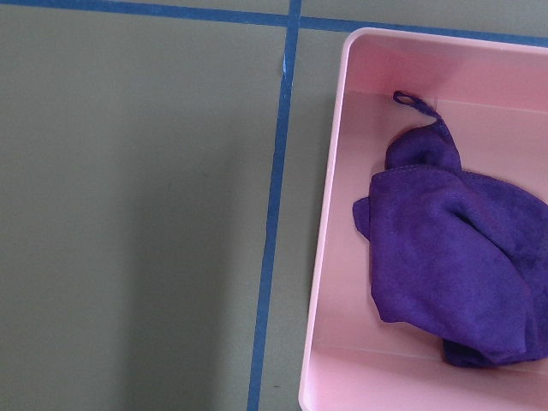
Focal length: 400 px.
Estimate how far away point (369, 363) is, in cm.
33.4
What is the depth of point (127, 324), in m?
0.360
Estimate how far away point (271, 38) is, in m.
0.345
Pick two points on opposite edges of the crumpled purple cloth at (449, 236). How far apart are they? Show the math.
Physical size ≈ 20.0 cm
Edges: (449, 132), (449, 363)
Size in the image = 363 - 132 = 231 px
